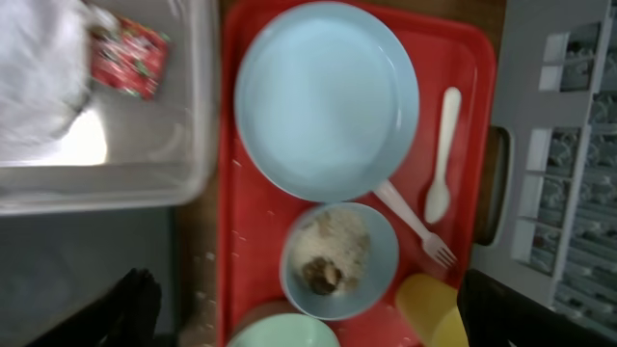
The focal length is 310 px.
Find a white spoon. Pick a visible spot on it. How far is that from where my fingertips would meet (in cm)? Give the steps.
Where the fingertips would meet: pixel (306, 285), depth ≈ 9.5 cm
White spoon: pixel (438, 198), depth ≈ 36.5 cm
Forward = object depth - fingertip depth = 36.5 - 9.5 = 27.0 cm
Right of the fingertips ≈ 15.1 cm
Down from the fingertips ≈ -0.6 cm
Distance = sqrt(forward^2 + right^2 + down^2) = sqrt(27.0^2 + 15.1^2 + (-0.6)^2) = 30.9 cm
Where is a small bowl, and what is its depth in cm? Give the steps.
Pixel: (329, 307)
Edge pixels: (325, 319), (354, 203)
Size in pixels = sqrt((354 - 325)^2 + (319 - 203)^2) = 120 px
Physical size ≈ 11.8 cm
Depth = focal length * physical size / size in pixels = 310 * 11.8 / 120 = 30.5 cm
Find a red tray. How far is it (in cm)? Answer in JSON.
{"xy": [448, 48], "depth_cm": 34.4}
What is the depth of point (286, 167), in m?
0.31
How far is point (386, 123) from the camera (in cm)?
33.3
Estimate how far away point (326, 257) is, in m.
0.33
